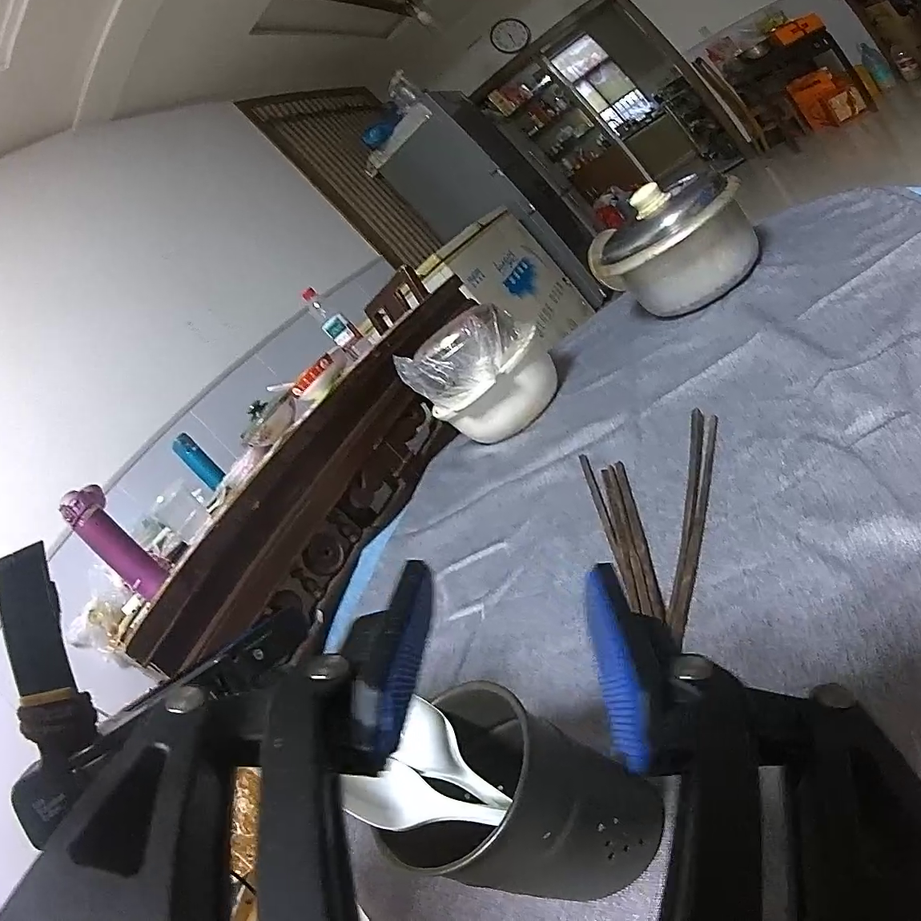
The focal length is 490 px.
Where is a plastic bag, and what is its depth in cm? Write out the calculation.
Location: (456, 366)
Endpoints: (414, 390), (523, 322)
Apparent span = sqrt((523 - 414)**2 + (390 - 322)**2) = 128 px
Actual span ~ 16.7 cm
Distance = focal length * actual span / apparent span = 490 * 16.7 / 128 = 63.9 cm
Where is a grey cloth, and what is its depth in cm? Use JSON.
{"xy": [919, 391], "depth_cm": 21.7}
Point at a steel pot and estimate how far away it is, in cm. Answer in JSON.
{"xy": [688, 247], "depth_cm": 46.9}
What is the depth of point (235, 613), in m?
0.50
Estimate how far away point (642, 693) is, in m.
0.07
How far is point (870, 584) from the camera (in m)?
0.18
